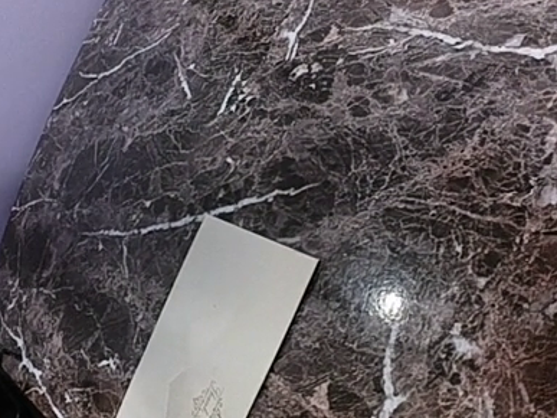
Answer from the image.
what is distance of pixel (297, 22) to the camera Answer: Somewhere near 374 millimetres.
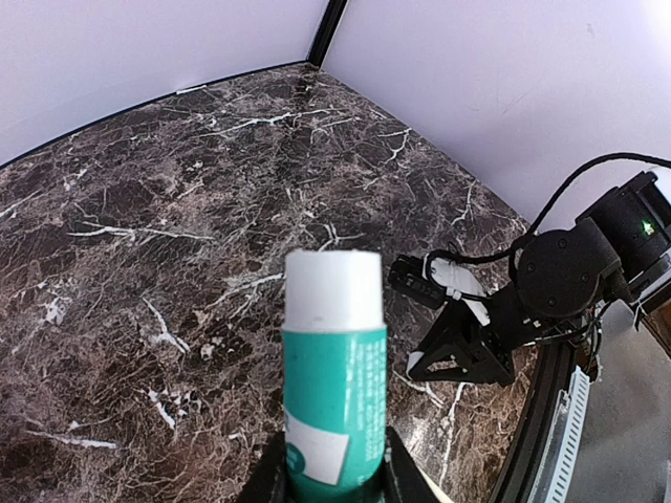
what is distance of pixel (317, 255) to the camera Answer: Somewhere near 75 millimetres.
